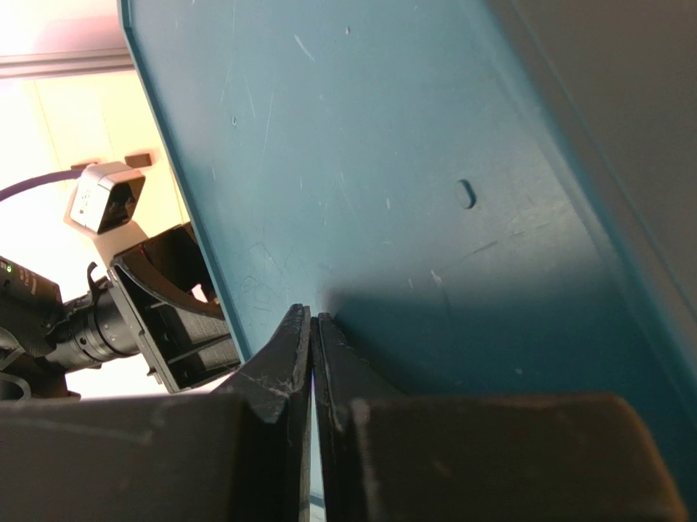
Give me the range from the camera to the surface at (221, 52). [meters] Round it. 0.17 m or so.
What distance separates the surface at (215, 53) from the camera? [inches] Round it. Close to 7 in.
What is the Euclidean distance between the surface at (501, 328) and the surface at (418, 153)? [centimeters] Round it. Looks like 4 cm.
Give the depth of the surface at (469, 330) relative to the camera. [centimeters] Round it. That's 9 cm.
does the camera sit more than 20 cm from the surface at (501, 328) No
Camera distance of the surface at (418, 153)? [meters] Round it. 0.09 m.
